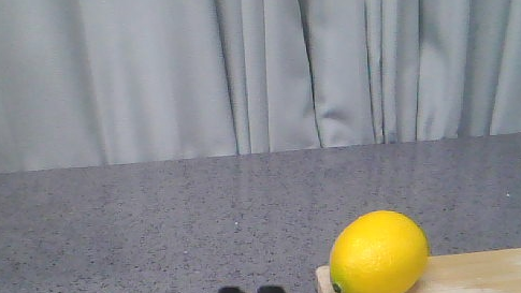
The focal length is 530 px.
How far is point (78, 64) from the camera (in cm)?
70.3
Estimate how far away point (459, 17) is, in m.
0.71
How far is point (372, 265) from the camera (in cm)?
39.6
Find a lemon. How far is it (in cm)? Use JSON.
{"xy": [378, 254], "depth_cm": 39.8}
